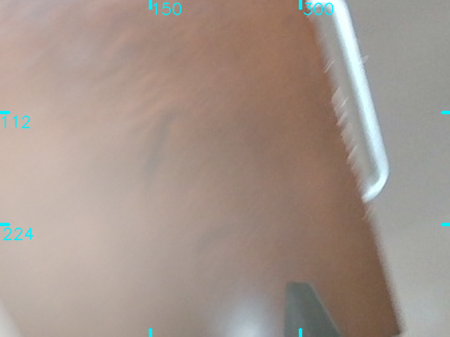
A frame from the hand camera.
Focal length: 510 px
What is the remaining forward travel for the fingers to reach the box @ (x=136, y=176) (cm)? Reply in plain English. 15.3 cm ahead.
